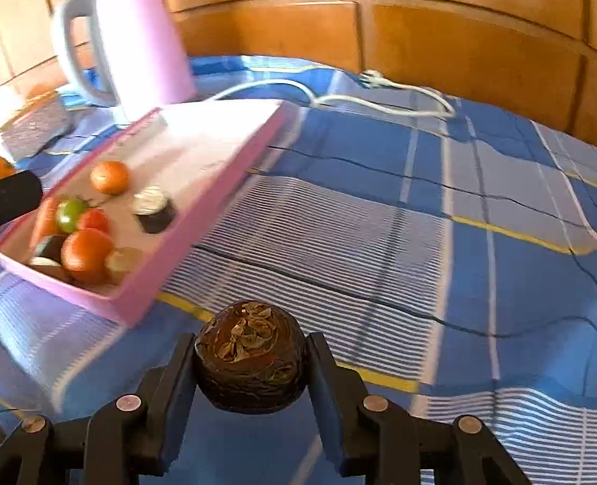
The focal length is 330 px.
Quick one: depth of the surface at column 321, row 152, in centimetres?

Maybe 32.7 cm.

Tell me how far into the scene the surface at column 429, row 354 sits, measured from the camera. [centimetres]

Its depth is about 16.2 cm.

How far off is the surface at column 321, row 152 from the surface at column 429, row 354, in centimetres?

I get 22.9 cm.

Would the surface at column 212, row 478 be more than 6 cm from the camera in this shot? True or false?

True.

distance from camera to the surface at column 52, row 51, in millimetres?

Looks like 610 mm.

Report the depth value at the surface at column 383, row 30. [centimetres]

It's roughly 43.5 cm from the lens.

